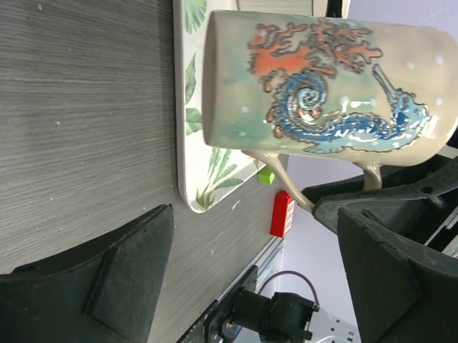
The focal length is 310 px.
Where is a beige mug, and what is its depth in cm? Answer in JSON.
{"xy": [328, 87], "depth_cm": 15.0}
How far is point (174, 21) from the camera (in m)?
0.288
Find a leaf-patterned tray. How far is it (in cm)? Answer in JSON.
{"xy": [214, 169], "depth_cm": 41.2}
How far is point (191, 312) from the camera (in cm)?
43.9
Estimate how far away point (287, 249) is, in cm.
86.2
